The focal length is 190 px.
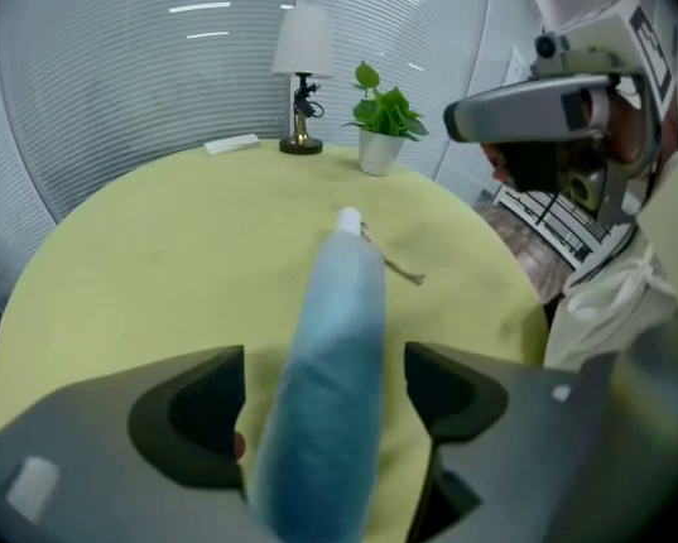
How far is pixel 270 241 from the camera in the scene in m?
0.222

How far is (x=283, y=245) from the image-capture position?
0.724 ft

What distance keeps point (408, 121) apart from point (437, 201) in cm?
18.2

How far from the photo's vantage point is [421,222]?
0.304m

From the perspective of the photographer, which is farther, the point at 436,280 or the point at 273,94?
the point at 273,94

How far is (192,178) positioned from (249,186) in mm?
152

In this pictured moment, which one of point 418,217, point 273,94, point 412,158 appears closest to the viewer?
point 418,217

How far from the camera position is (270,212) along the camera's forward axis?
26.1 centimetres

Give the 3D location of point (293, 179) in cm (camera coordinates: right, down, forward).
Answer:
(-8.8, -18.1, 34.2)

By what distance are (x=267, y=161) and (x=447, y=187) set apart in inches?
62.98

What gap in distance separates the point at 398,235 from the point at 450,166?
146.8 centimetres

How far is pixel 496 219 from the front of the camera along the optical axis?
2.294 metres

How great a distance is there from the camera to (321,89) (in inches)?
20.64

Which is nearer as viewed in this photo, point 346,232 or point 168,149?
point 346,232

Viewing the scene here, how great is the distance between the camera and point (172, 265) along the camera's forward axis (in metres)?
0.174

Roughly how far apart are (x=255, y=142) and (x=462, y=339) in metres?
0.652

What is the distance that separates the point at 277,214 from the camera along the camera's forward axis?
26.0 centimetres

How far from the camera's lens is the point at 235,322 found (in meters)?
0.151

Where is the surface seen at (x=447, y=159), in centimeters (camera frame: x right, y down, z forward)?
(82.0, -80.2, 117.9)

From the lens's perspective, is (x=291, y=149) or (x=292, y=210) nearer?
(x=292, y=210)

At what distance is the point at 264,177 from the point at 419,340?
37.7 centimetres

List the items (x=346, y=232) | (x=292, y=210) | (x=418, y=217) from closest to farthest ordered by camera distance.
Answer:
(x=346, y=232), (x=292, y=210), (x=418, y=217)

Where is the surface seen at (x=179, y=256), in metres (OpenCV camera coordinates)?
(-0.190, -0.014, 0.183)
